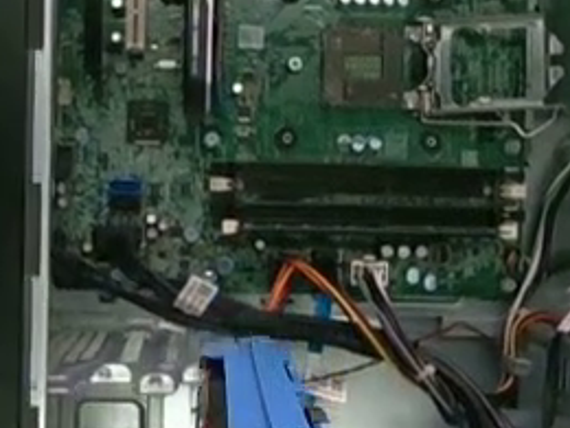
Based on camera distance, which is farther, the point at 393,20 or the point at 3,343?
the point at 393,20

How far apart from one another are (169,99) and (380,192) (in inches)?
4.61

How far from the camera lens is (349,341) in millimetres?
404

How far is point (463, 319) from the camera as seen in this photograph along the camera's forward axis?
46.8 cm

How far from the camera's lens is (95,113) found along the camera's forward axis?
437 millimetres

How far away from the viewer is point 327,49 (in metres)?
0.450

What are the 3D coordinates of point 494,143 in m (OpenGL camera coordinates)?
(0.108, 0.036, -0.462)

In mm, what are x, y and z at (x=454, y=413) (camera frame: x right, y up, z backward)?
(76, -90, -399)

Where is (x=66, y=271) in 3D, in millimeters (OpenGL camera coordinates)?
(-105, -28, -413)

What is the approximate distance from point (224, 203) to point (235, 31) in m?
0.088

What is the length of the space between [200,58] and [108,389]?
149mm

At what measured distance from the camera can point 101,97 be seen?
0.437 meters

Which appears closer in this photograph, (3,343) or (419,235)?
(3,343)

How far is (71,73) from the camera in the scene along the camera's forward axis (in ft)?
1.427

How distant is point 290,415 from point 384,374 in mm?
311

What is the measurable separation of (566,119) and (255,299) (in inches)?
7.55

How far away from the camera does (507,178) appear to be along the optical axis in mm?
455

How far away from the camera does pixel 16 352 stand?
0.284m

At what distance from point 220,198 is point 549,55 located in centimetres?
17.7

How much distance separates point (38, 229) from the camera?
29.0cm
